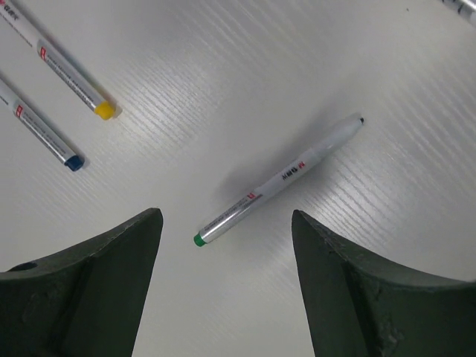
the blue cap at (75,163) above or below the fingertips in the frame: above
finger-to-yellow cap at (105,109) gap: 11.0 centimetres
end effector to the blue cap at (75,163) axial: 5.5 centimetres
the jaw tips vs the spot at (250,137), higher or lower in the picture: lower
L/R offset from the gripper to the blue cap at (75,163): left by 11.4 centimetres
